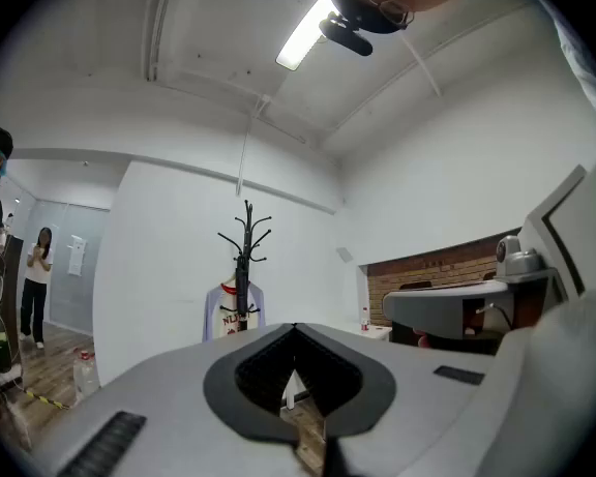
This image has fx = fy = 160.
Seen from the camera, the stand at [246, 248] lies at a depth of 100.6 centimeters.
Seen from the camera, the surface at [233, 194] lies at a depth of 140.7 centimeters.
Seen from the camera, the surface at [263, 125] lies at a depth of 181.0 centimeters.
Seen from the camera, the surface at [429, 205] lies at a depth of 128.2 centimeters.
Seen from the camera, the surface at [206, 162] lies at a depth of 127.4 centimeters.
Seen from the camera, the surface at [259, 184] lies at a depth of 154.2 centimeters.
